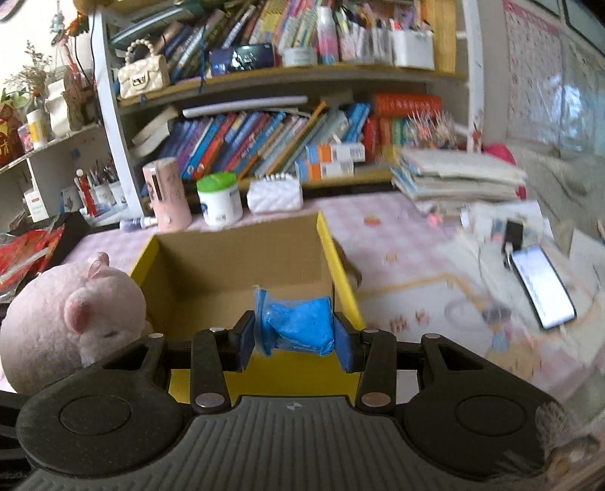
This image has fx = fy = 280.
The camera is separated from point (530, 310) by 0.307 metres.
The z-distance from the camera to point (436, 179) is 0.504 metres.
In camera coordinates, point (509, 237) has a depth of 0.403 metres.
A string stretched from point (320, 284) to point (498, 136) would measure 1.118 metres.
Point (320, 284) lies at roughly 0.427 metres from the camera.
